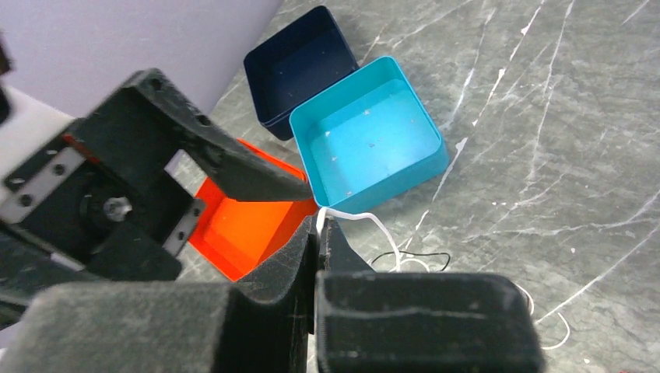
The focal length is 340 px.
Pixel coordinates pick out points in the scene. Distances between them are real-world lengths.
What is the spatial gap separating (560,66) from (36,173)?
1.762 feet

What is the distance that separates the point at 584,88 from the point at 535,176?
12.9cm

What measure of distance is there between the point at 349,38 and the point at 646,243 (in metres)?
0.518

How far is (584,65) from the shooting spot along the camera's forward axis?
424mm

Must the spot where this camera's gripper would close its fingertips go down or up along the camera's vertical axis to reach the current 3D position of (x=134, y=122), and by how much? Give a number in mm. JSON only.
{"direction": "up", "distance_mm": 55}

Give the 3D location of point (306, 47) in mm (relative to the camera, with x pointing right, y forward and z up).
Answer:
(-58, 650, 265)

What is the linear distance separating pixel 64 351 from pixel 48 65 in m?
0.654

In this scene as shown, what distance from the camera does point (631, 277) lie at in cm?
33.4

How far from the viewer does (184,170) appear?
68.1 cm

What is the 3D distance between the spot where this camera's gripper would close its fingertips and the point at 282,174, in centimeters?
6.9

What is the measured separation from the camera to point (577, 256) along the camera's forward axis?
358 millimetres

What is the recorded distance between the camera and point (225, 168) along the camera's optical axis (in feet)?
0.714

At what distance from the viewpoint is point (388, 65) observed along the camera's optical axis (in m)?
0.508

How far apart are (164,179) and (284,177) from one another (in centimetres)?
8.1

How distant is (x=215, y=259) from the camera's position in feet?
1.708

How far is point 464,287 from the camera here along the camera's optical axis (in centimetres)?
3.3

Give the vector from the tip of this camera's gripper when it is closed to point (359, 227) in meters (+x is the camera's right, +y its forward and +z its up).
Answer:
(0.039, 0.328, -0.041)

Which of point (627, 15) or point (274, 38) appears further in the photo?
point (274, 38)

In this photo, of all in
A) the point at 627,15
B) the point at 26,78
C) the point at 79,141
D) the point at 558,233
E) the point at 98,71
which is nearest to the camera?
the point at 79,141

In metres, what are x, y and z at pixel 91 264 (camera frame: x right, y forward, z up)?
(-0.123, 0.168, -0.040)

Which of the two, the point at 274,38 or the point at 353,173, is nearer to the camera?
the point at 353,173

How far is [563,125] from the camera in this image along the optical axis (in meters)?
0.410

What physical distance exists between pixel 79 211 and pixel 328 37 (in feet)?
1.833

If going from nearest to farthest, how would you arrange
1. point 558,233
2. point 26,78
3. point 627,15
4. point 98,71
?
point 558,233
point 627,15
point 26,78
point 98,71

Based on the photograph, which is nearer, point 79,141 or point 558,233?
point 79,141

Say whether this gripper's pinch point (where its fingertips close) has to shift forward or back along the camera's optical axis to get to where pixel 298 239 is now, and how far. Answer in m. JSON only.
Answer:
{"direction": "back", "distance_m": 0.036}

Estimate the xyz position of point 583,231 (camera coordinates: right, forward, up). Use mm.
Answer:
(269, 364, -51)
